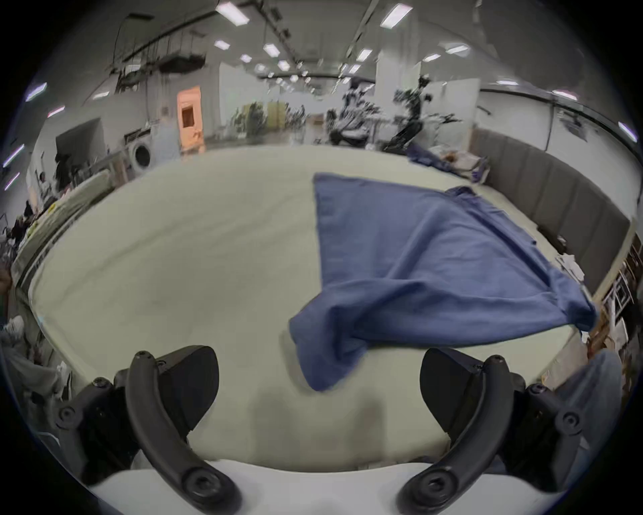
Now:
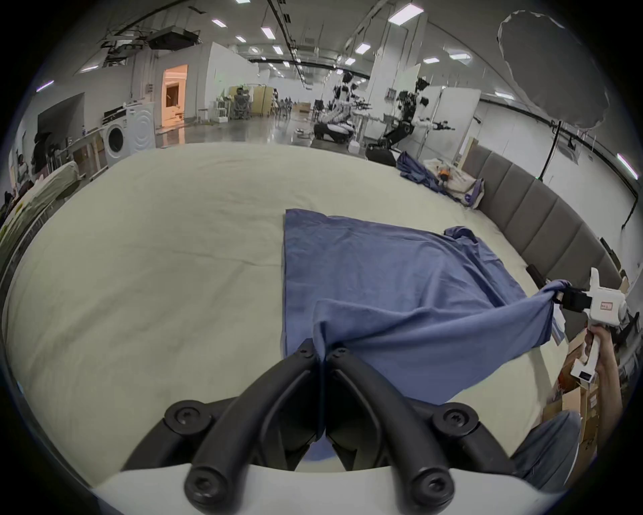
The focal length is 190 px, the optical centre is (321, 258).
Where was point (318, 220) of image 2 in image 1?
[344, 178]
